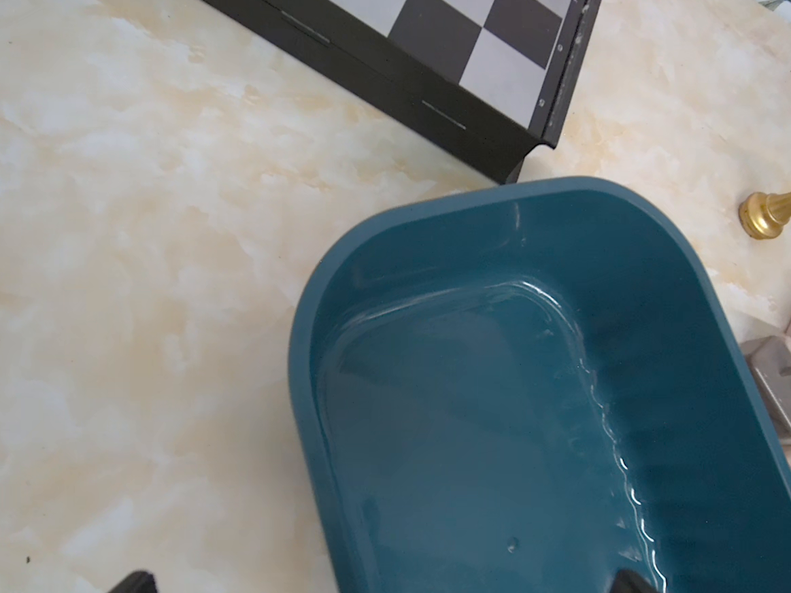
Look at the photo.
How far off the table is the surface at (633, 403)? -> The surface at (633, 403) is 1.9 cm above the table.
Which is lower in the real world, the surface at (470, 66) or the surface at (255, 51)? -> Of the surface at (470, 66) and the surface at (255, 51), the surface at (255, 51) is lower.
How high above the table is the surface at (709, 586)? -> Relative to the table, the height of the surface at (709, 586) is 2.5 cm.
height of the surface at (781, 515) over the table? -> Measured up from the table, the surface at (781, 515) is at 6.2 cm.
